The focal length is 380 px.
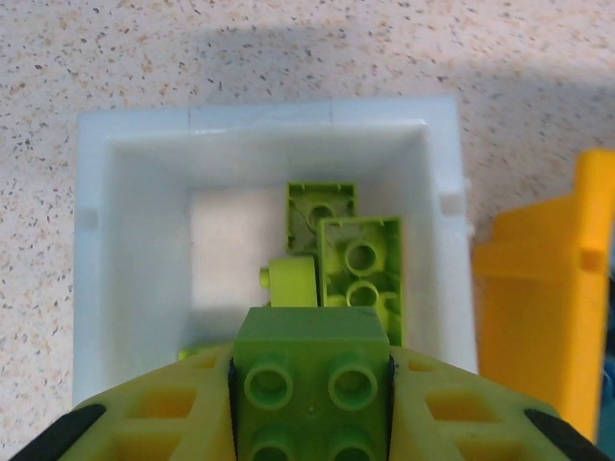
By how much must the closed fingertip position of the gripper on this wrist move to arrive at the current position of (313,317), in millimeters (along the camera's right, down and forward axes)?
(0, -14, -8)

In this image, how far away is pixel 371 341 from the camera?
0.074 meters

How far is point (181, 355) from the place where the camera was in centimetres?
16.3

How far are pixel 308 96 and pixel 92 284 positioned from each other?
0.139m

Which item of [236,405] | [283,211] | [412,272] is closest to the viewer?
[236,405]

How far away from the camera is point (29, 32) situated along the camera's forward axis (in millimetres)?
206

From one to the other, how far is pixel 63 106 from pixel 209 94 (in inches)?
3.17

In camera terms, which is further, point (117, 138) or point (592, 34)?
point (592, 34)

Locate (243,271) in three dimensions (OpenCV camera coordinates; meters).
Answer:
(-0.032, 0.021, 0.187)

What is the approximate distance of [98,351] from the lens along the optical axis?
11.2 cm

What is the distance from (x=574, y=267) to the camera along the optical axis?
11.1cm

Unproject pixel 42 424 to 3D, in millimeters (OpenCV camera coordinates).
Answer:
(-132, 97, 185)

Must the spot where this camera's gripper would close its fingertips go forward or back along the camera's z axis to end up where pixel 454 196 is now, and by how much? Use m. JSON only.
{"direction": "forward", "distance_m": 0.019}

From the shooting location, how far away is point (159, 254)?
14.8cm

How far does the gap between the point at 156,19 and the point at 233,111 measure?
13.3cm

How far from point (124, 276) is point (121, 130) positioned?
0.047 metres

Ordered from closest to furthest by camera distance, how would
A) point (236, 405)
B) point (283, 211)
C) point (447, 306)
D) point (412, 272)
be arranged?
1. point (236, 405)
2. point (447, 306)
3. point (412, 272)
4. point (283, 211)

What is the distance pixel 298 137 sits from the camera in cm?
12.2

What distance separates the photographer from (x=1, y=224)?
0.641ft

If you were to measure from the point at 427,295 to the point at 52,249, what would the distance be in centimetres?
18.7

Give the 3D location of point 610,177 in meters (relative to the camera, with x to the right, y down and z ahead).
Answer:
(0.091, -0.016, 0.111)

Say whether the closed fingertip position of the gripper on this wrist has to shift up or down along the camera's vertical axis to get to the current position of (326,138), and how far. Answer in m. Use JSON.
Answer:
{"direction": "up", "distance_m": 0.064}

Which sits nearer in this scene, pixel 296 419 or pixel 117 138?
pixel 296 419

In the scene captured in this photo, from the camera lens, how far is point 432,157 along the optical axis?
0.373ft

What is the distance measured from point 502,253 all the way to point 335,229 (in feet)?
0.241

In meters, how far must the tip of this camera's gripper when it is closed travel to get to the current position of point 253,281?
0.098
